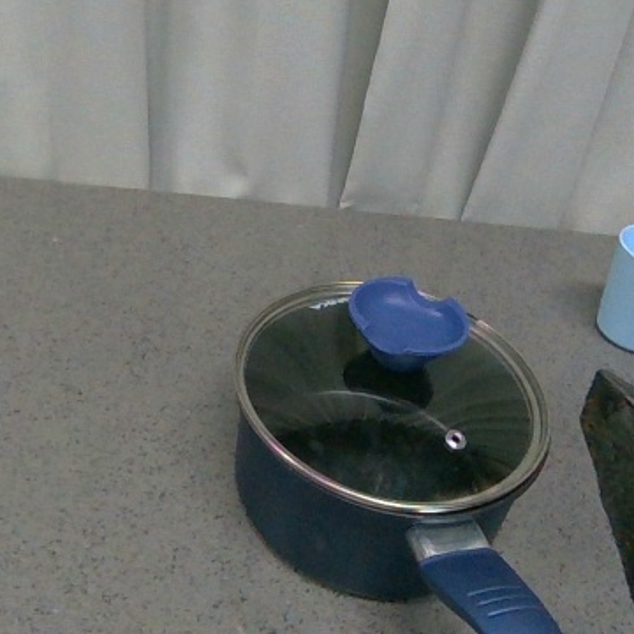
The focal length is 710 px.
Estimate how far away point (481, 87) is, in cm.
64.9
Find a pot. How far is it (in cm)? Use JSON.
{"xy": [358, 497], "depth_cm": 32.2}
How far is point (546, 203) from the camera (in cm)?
69.8
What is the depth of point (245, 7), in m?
0.623
